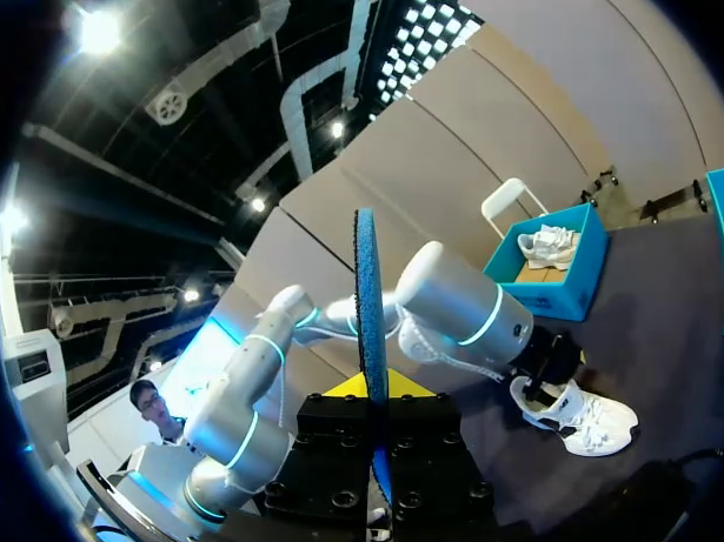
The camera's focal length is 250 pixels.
How far away from the viewer does the spot at pixel (516, 160) sit? Roughly is fine. Approx. 6 feet.
How much more distant from the viewpoint is the spot at pixel (172, 313) than the spot at pixel (438, 254)? Roughly is fine. Approx. 15 feet.
At what distance from the camera does the spot at pixel (359, 122) appear? Roughly is fine. Approx. 16 feet.
Tell me how far it is between the spot at pixel (438, 254) and the spot at pixel (172, 313). Roughly is fine. Approx. 23 feet.
Can you tell how far the spot at pixel (186, 328) is from the camera? Roughly is fine. Approx. 16 feet.
